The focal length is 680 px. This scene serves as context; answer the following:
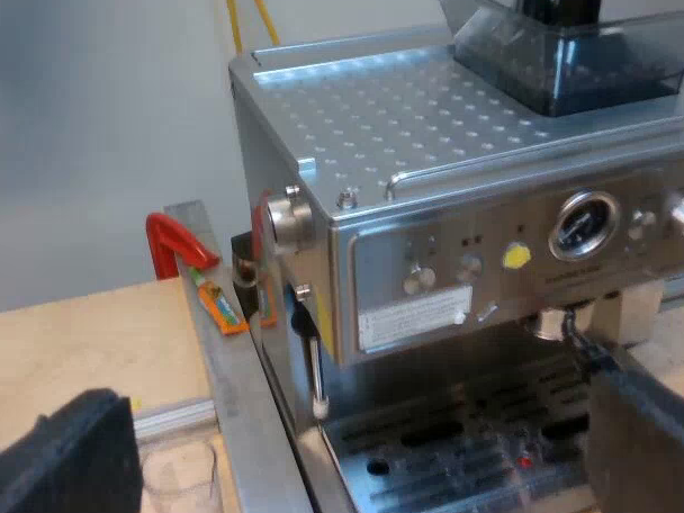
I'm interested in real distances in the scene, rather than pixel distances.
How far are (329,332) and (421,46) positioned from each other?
25.1 centimetres

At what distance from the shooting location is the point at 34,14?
1092mm

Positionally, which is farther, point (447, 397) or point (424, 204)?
point (447, 397)

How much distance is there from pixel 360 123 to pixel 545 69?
0.369 feet

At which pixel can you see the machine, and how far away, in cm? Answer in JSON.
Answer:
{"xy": [430, 215], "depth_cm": 34.7}

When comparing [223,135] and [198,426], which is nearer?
[198,426]

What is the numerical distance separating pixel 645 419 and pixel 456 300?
288mm

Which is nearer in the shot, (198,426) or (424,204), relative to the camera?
(424,204)

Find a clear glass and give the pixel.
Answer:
(182, 485)

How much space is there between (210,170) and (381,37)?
0.817 m

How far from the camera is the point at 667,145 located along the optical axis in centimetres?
38.1

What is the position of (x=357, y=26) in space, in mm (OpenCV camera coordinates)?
(28, -422, 1270)

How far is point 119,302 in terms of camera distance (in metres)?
0.808

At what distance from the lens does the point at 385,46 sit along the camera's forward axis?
522 mm

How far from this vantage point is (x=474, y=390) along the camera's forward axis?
0.595m

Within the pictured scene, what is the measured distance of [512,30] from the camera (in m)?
0.427

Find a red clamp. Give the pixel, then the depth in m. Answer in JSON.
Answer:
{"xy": [173, 243], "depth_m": 0.788}

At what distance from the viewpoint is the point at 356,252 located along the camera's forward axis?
0.344 m

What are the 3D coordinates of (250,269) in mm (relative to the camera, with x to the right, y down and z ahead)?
(-100, 14, 742)

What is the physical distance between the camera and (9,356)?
0.738 metres
